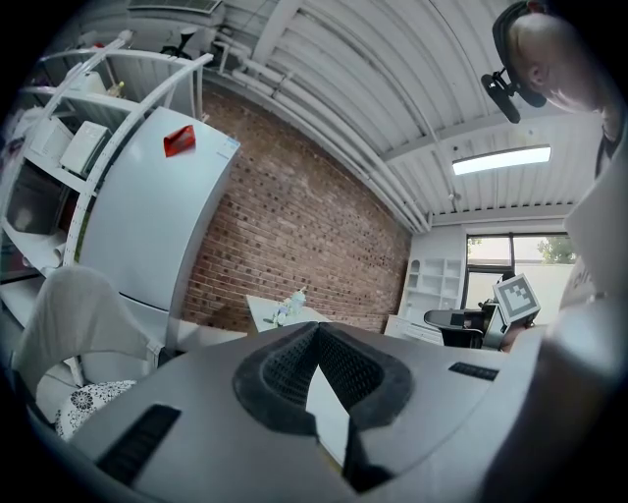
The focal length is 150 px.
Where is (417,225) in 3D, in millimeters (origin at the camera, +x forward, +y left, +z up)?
(2542, -1984, 486)

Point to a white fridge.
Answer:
[148,226]

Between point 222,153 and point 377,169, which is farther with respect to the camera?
point 377,169

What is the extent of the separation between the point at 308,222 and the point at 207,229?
951 mm

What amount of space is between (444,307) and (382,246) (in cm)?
151.4

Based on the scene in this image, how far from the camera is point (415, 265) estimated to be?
256.2cm

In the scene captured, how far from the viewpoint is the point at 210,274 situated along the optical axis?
1.040 m

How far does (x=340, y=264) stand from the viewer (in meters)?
1.800

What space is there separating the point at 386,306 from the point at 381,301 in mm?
222

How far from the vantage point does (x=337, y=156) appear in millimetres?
1758

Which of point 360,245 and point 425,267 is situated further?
point 425,267

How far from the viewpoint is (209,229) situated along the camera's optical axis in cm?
103.3

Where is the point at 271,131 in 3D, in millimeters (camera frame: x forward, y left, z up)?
(1278, 466, 1254)

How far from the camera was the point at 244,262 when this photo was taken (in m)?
1.196

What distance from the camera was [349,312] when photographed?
1.900 meters

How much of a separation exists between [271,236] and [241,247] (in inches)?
11.04

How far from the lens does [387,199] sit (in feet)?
7.207

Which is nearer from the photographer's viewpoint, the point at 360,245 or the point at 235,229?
the point at 235,229
